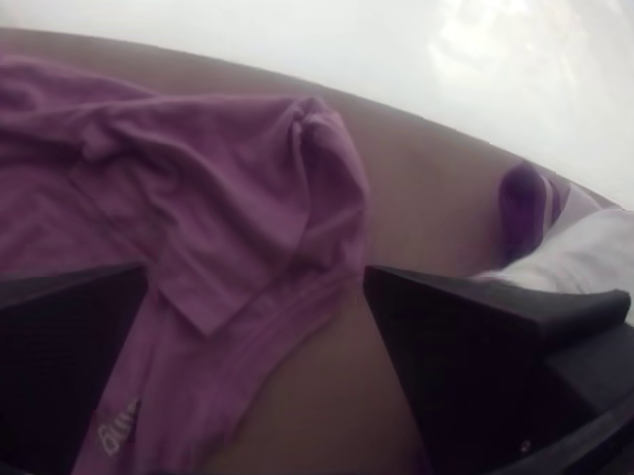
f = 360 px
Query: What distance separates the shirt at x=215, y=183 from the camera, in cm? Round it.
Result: Estimated at 21 cm.
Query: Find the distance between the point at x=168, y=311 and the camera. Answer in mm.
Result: The camera is 193 mm from the point at x=168, y=311.
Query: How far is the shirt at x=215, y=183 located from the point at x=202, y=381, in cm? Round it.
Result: That's roughly 12 cm.
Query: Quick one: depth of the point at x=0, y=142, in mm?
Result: It's roughly 202 mm from the lens.
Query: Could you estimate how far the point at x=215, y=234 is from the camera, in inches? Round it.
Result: The point at x=215, y=234 sits about 8 in away.
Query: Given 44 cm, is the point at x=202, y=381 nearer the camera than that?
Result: yes
